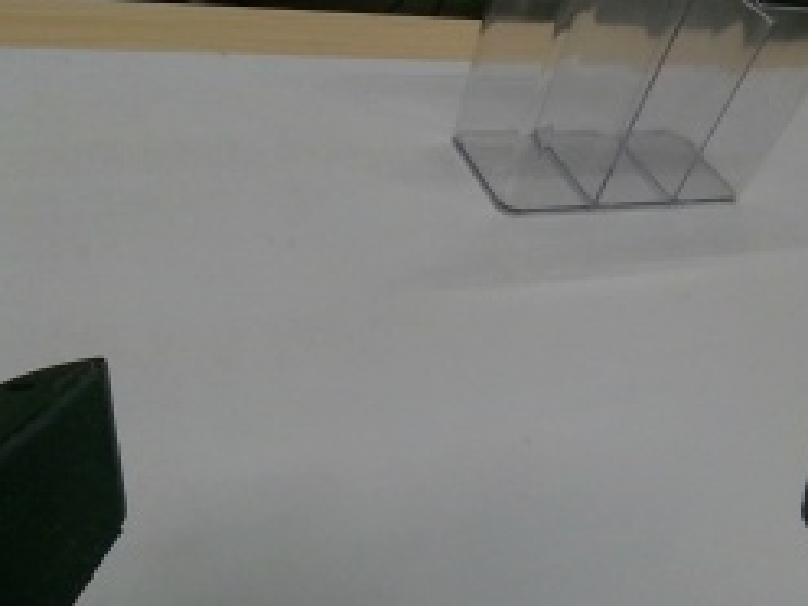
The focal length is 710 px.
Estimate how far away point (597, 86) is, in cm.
24.8
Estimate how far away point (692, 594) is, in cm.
18.3
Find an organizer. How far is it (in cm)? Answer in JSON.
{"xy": [640, 83], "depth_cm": 25.3}
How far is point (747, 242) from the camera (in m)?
0.300
